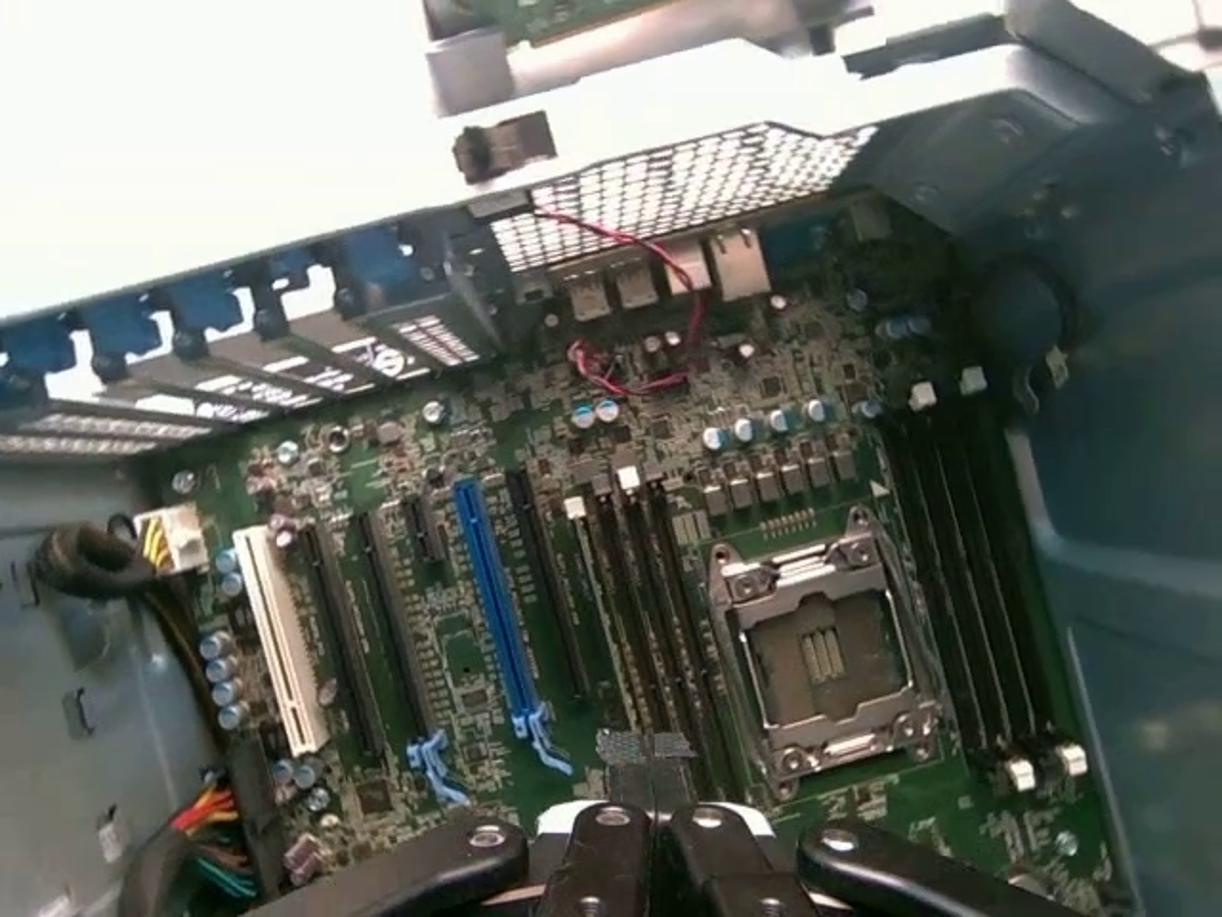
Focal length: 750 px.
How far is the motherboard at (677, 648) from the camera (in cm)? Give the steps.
Actual span ~ 30.6 cm
Edge pixels: (270, 768), (1029, 545)
Span in the image = sqrt((1029 - 270)**2 + (768 - 545)**2) = 791 px
Distance from the camera = focal length * actual span / span in the image = 750 * 30.6 / 791 = 29.0 cm
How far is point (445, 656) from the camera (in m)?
0.291
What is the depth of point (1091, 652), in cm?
27.6
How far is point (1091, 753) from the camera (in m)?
0.291
